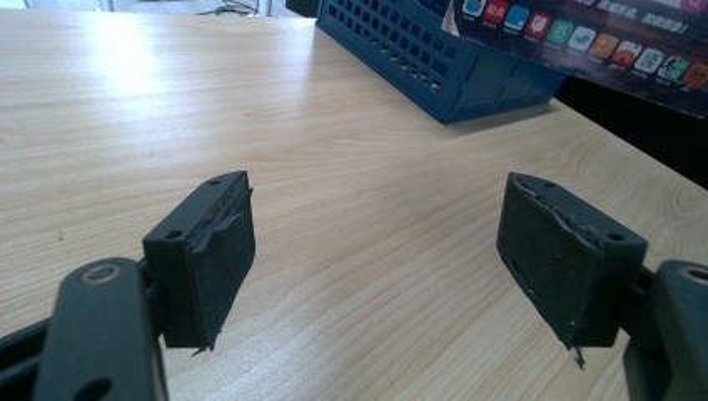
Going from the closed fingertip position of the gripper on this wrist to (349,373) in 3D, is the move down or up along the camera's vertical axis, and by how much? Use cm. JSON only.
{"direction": "down", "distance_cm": 7.6}

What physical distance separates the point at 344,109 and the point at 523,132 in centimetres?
22.2

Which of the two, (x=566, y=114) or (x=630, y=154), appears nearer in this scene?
(x=630, y=154)

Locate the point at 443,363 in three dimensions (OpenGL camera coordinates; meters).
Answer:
(0.048, -0.086, -0.188)

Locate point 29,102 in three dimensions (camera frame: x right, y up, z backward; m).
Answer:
(-0.222, 0.067, -0.247)

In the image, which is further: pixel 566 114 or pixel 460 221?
pixel 566 114

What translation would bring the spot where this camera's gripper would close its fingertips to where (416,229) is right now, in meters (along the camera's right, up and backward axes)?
(0.035, -0.015, -0.144)

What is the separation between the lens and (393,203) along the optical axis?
27.1 cm

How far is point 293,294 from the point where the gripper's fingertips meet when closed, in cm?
10.3

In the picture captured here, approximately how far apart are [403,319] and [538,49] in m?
0.19

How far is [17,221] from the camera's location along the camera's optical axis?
0.18m

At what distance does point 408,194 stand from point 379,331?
121 mm

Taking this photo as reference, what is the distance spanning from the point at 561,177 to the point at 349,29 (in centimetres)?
30.4

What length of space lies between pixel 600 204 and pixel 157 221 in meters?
0.39

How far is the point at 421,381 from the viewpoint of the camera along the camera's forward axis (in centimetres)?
17.8

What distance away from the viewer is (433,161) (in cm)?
32.9

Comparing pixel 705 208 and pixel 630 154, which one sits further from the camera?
pixel 630 154

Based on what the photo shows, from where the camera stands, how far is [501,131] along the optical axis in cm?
41.2

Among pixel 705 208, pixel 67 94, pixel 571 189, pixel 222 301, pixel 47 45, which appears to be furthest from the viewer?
pixel 705 208

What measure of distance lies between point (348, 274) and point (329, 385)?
63 millimetres

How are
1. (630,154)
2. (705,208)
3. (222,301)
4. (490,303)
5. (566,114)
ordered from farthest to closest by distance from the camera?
1. (566,114)
2. (630,154)
3. (705,208)
4. (490,303)
5. (222,301)

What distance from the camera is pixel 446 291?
223mm

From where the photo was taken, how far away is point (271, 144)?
0.931ft

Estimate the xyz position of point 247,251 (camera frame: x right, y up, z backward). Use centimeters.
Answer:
(-2.8, -1.4, -9.8)

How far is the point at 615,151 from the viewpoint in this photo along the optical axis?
0.46 m

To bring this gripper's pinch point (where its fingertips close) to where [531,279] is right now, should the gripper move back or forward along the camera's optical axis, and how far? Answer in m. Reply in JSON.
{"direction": "back", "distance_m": 0.021}

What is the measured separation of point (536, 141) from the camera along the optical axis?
420mm
